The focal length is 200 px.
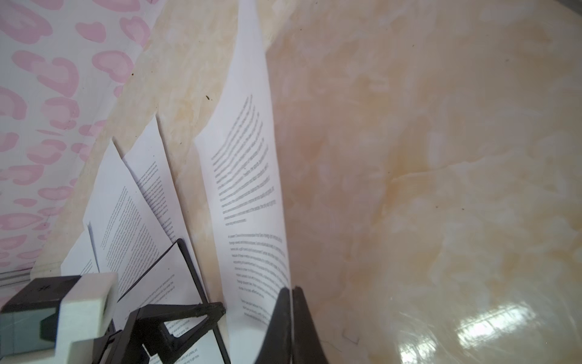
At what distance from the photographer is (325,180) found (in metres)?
0.182

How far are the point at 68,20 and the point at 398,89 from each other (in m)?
0.480

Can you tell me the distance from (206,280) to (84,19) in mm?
422

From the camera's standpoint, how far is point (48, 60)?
33.4cm

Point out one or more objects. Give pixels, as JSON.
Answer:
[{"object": "sheet", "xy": [249, 189]}]

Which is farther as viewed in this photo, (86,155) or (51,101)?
(86,155)

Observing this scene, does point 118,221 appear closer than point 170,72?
No

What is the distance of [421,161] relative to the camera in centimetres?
14.7

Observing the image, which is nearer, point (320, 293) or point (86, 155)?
point (320, 293)

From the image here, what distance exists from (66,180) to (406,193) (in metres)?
0.737

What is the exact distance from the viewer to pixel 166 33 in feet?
1.054

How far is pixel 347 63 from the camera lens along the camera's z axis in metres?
0.177

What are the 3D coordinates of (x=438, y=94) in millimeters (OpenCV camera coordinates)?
(105, -58, 144)

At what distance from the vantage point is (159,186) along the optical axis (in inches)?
12.08

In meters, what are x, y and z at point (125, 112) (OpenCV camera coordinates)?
(-0.300, -0.122, 0.373)

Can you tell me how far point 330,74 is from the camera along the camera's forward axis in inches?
7.24

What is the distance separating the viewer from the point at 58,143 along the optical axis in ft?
1.432

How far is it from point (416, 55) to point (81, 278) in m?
0.282
